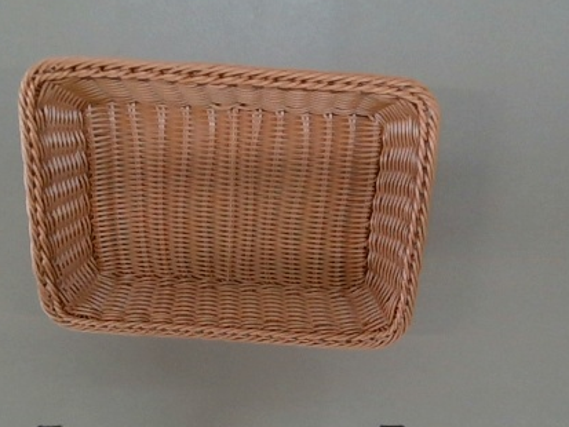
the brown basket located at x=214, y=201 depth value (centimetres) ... 51.7
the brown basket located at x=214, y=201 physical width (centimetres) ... 24.2
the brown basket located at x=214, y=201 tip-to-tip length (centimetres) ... 34.3
